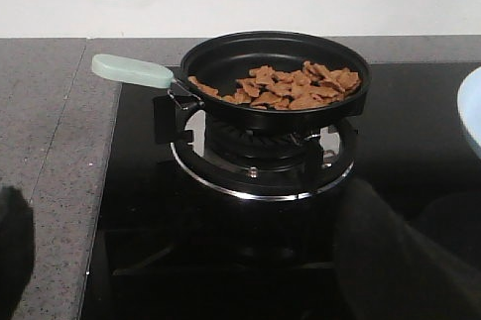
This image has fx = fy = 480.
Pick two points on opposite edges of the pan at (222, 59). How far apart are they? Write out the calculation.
True size ≈ 19.8 cm
Opposite edges: (126, 83), (369, 83)
Apparent size = 369 − 126 = 243 px
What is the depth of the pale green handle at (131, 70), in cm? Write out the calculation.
True size ≈ 6.4 cm
Opposite edges: (91, 63), (173, 79)
Apparent size = √((173 − 91)² + (79 − 63)²) = 84 px
Distance from the camera = focal length × true size / apparent size = 480 × 6.4 / 84 = 36.6 cm
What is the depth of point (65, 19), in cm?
68.7
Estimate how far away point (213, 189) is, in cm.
41.8
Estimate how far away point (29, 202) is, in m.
0.413
